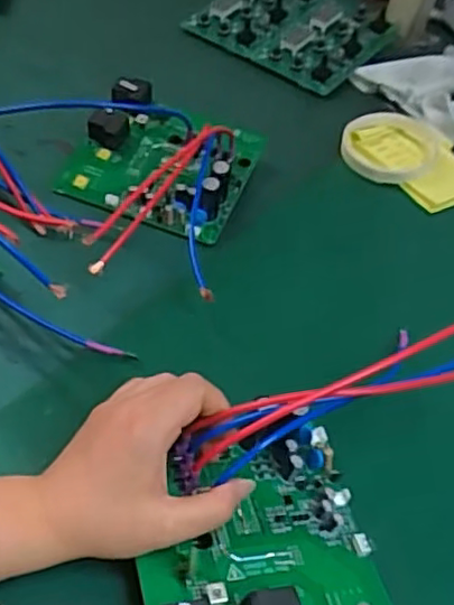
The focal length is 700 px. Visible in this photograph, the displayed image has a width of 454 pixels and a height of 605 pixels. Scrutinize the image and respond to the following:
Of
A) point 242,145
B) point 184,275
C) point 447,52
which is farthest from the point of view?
point 447,52

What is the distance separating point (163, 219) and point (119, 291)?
87mm

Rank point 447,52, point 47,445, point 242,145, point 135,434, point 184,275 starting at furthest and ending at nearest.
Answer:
point 447,52
point 242,145
point 184,275
point 47,445
point 135,434

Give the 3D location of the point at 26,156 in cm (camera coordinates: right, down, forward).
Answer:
(-18.8, -13.4, 64.9)

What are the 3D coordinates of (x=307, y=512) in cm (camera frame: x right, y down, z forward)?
(4.8, 12.8, 41.9)

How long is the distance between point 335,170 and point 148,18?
1.087ft

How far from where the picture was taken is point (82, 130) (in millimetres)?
647

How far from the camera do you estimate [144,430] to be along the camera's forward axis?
36.3cm

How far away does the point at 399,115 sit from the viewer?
0.718 m

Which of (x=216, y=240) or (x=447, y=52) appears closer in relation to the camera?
(x=216, y=240)

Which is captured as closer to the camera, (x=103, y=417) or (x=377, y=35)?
(x=103, y=417)

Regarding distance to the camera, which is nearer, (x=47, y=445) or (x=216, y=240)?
(x=47, y=445)

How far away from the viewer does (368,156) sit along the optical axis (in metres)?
0.697

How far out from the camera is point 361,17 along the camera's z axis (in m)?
0.863

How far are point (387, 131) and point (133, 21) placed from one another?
0.317m

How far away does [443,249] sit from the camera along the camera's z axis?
0.656 metres

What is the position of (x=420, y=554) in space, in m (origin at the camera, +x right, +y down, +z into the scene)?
(0.118, 0.155, 0.429)

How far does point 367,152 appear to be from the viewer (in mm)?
699

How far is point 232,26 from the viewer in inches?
32.95

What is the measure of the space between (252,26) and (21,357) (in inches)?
20.48

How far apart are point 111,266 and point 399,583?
1.028 feet

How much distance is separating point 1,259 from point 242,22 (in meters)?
0.449

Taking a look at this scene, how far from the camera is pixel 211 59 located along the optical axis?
2.651 ft
